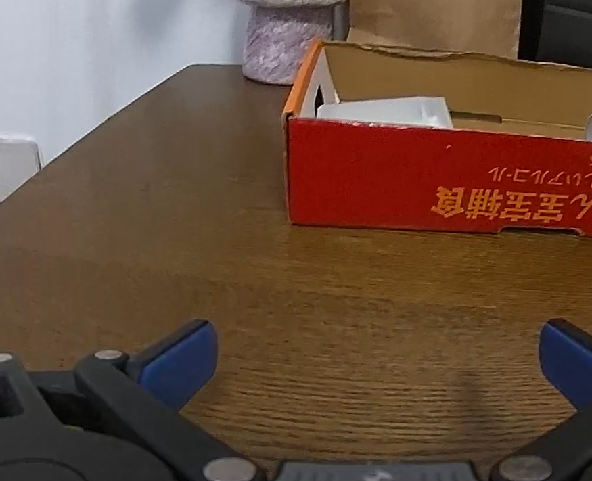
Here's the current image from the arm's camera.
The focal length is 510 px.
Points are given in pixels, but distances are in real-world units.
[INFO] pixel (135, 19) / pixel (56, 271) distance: 0.543 m
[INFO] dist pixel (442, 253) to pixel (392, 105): 0.101 m
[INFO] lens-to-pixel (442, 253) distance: 0.288 m
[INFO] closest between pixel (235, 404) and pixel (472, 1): pixel (235, 404)
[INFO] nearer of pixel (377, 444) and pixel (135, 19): pixel (377, 444)
